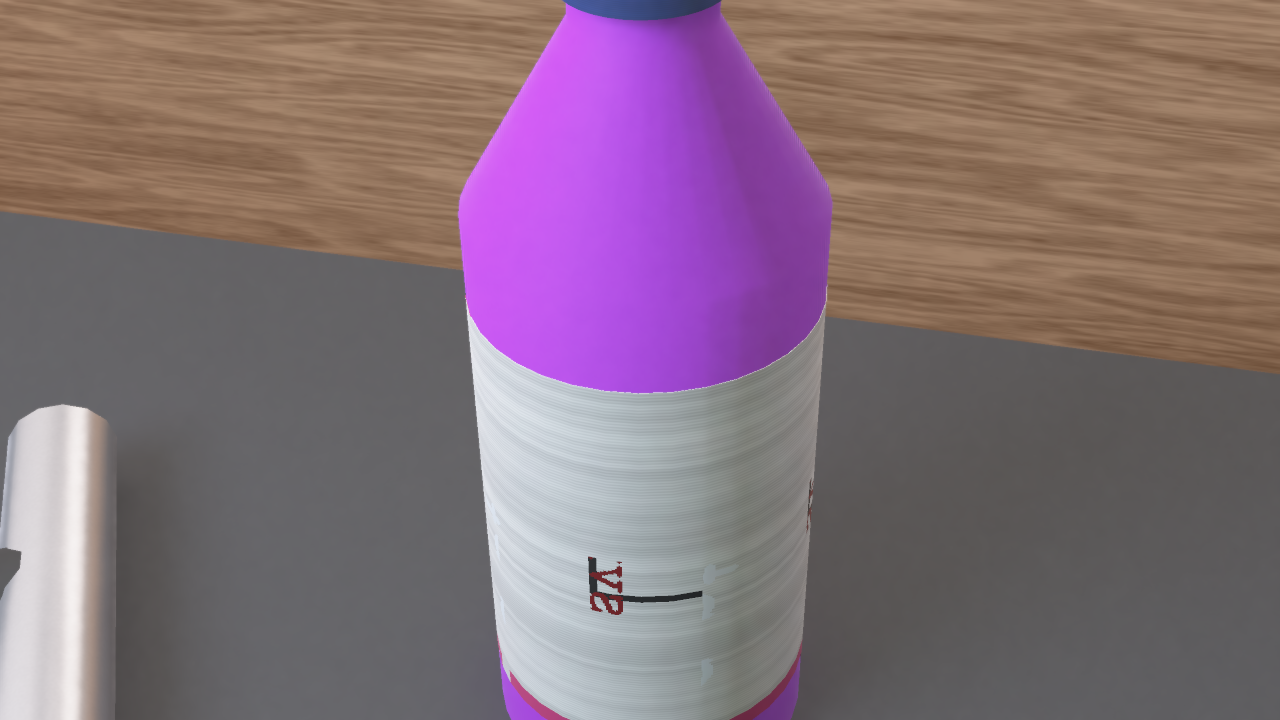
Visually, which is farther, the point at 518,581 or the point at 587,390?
the point at 518,581

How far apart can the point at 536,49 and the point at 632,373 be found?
55.4 cm

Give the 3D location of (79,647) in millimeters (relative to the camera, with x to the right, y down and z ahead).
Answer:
(-120, 62, 345)

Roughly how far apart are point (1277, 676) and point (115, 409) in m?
0.309

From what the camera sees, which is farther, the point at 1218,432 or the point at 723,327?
the point at 1218,432

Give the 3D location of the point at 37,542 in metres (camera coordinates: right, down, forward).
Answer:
(-0.138, 0.042, 0.368)

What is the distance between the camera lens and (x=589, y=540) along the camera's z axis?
30.0 centimetres

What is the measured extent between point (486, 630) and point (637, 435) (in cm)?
11.6

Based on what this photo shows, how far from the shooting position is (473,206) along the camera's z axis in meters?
0.284

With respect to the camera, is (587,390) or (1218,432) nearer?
(587,390)

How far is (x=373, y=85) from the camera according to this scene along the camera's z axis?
2.748 feet

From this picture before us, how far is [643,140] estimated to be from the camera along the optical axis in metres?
0.262

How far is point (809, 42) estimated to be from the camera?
76.5 cm

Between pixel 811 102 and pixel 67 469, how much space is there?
47.8 centimetres

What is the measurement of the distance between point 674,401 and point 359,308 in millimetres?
229

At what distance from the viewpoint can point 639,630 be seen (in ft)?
1.022

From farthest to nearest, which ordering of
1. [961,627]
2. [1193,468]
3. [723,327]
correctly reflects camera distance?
[1193,468] > [961,627] > [723,327]

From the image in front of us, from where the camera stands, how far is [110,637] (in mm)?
358

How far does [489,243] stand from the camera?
27.7cm

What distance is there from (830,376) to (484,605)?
0.128 metres

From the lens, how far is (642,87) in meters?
0.261

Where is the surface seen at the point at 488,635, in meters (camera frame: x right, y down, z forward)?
(-0.036, 0.065, 0.379)

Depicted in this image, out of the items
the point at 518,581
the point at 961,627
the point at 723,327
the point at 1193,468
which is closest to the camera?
the point at 723,327
